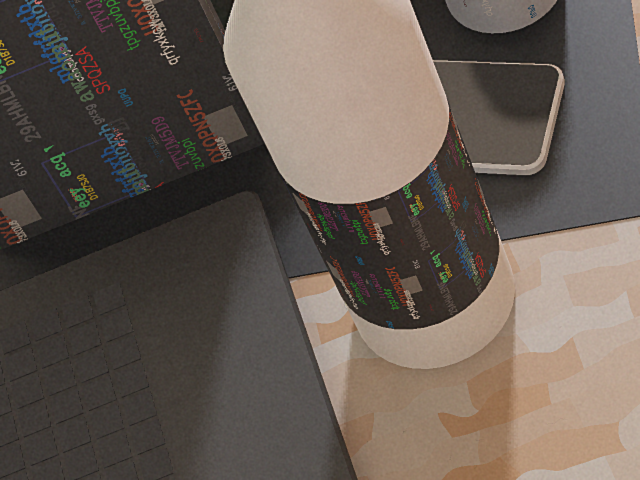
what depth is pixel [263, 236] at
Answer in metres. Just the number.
1.27

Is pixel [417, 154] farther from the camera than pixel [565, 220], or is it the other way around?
pixel [565, 220]

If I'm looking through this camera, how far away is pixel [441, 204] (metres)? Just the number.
1.11

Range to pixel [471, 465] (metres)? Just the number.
1.17

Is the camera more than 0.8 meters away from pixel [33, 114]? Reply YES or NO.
YES

